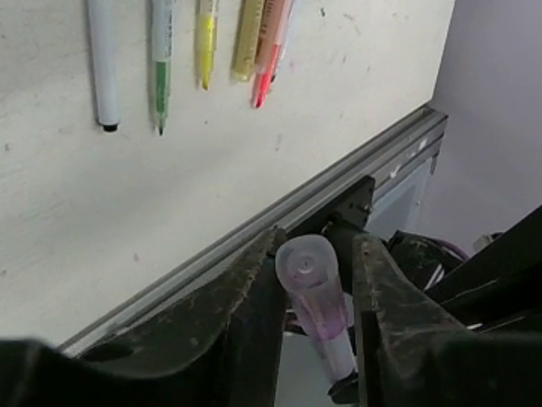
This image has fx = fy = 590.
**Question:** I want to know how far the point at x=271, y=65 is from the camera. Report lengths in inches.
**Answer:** Somewhere near 15.4 in.

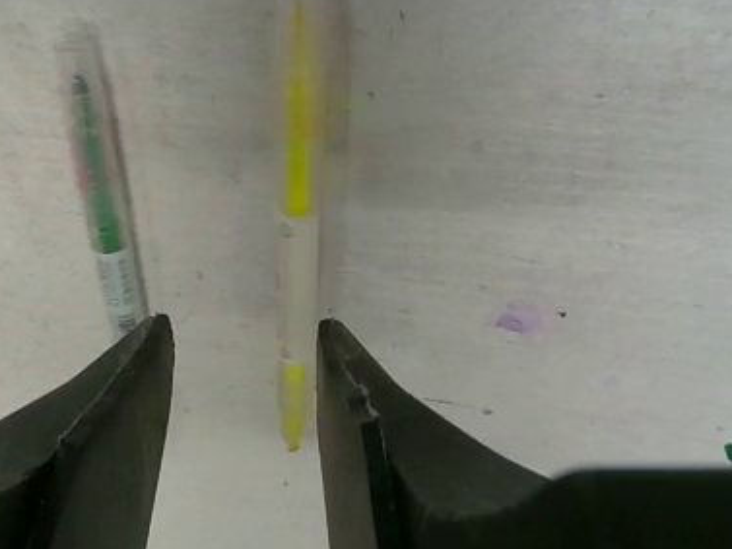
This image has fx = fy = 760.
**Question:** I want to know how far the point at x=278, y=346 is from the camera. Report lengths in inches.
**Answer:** Somewhere near 8.1 in.

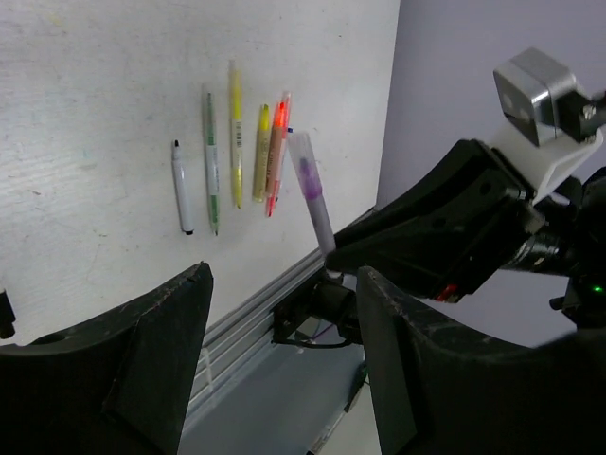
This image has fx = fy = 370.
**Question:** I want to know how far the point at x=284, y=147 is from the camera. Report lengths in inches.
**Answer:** Somewhere near 17.0 in.

